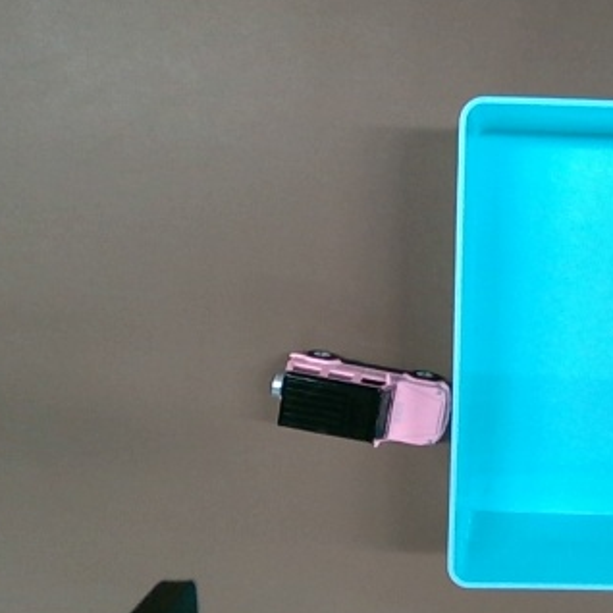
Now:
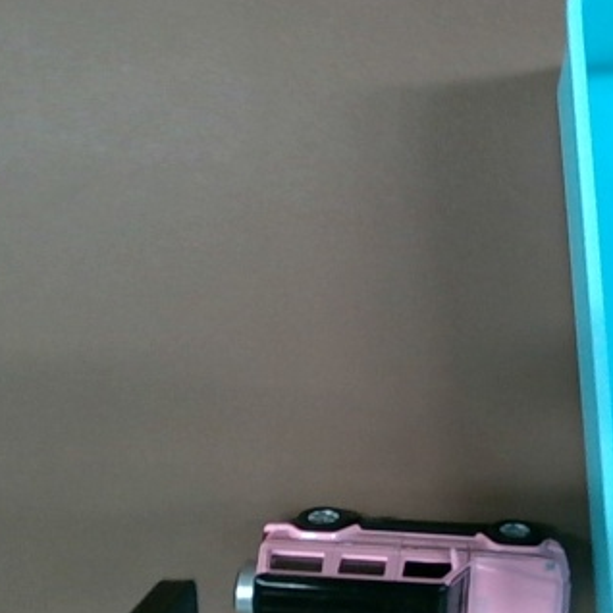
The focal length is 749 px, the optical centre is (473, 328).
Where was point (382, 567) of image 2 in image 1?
[350, 378]
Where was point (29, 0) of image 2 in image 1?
[201, 57]
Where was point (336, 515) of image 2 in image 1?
[328, 354]
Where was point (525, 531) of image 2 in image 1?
[430, 375]
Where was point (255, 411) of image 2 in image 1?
[293, 292]
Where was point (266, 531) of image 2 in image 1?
[291, 356]
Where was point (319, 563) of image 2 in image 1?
[317, 372]
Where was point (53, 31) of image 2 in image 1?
[211, 75]
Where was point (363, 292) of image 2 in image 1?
[359, 235]
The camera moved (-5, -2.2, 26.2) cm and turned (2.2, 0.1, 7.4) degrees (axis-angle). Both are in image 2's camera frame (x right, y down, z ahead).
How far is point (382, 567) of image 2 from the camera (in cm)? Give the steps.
Same point in image 1: (350, 378)
Lens distortion: small
With the camera's turn undone = (350, 378) rotated by (-2.2, -0.1, -7.4) degrees = (358, 423)
Disparity in y = 423 - 567 = -144 px
Pixels from centre = 423 - 328 = 95 px
Depth = (focal length * move down - pixels from centre * move ahead) / disparity = (749 * (-2.2) - 95 * 26.2) / (-144) = (-1647.8 - 2489) / (-144) = -4136.8 / (-144) = 28.7 cm
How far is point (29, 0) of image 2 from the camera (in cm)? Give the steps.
Same point in image 1: (201, 57)
Lens distortion: small
With the camera's turn undone = (201, 57) rotated by (-2.2, -0.1, -7.4) degrees = (172, 126)
Disparity in x = 172 - 29 = 143 px
Pixels from centre = 172 - 473 = -301 px
Depth = (focal length * move right - pixels from centre * move ahead) / disparity = (749 * (-5) - (-301) * 26.2) / 143 = (-3745 - (-7886.2)) / 143 = 4141.2 / 143 = 29.0 cm
